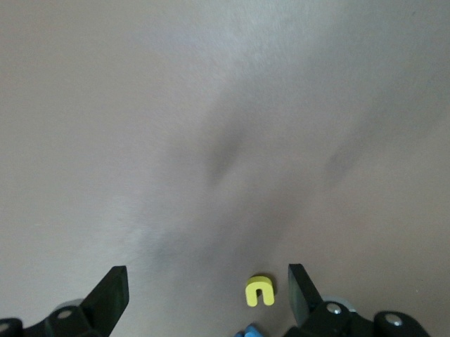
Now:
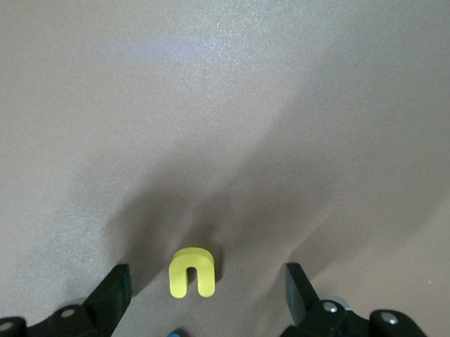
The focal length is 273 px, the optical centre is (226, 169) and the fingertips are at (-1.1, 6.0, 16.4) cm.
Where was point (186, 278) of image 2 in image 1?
[256, 295]
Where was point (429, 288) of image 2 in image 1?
[417, 295]
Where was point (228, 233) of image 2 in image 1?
[279, 266]
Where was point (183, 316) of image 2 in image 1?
[255, 316]
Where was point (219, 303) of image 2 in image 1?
[277, 308]
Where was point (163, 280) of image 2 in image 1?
[242, 296]
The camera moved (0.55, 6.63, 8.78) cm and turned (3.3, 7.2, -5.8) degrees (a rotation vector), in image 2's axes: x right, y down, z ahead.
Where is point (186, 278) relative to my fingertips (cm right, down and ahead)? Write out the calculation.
Match in image 1: (256, 295)
Lens distortion: small
Without the rotation = (256, 295) rotated by (-3.3, -7.2, 5.8) degrees = (208, 315)
Shift in y = 315 − 278 = 37 px
Pixels from centre = 315 − 169 = 146 px
Depth = (focal length × move down − pixels from centre × move ahead) ÷ shift = (273 × 6.63 − 146 × 8.78) ÷ 37 = (1809.99 − 1281.88) ÷ 37 = 528.11 ÷ 37 = 14.3 cm
Right of the camera = (x − centre x) × depth ÷ focal length = (186 − 226) × 14.3 ÷ 273 = -2.1 cm
Down from the camera = (y − centre y) × depth ÷ focal length = (278 − 169) × 14.3 ÷ 273 = 5.7 cm
From the fingertips = (right, down, depth) − fingertips = (-2.1, 5.7, 14.3) − (-1.1, 6.0, 16.4) = (-1.0, -0.3, -2.1) cm
Between the fingers? yes
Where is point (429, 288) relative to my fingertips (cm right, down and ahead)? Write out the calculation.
Match in image 1: (417, 295)
Lens distortion: small
Without the rotation = (417, 295) rotated by (-3.3, -7.2, 5.8) degrees = (361, 321)
Shift in x = 361 − 429 = -68 px
Pixels from centre = 361 − 226 = 135 px
Depth = (focal length × move right − pixels from centre × move ahead) ÷ shift = (273 × 0.55 − 135 × 8.78) ÷ (-68) = (150.15 − 1185.3) ÷ (-68) = -1035.15 ÷ (-68) = 15.2 cm
Right of the camera ≈ 11.4 cm
Down from the camera ≈ 6.8 cm
From the fingertips = (right, down, depth) − fingertips = (11.4, 6.8, 15.2) − (-1.1, 6.0, 16.4) = (12.5, 0.8, -1.2) cm
Between the fingers? no
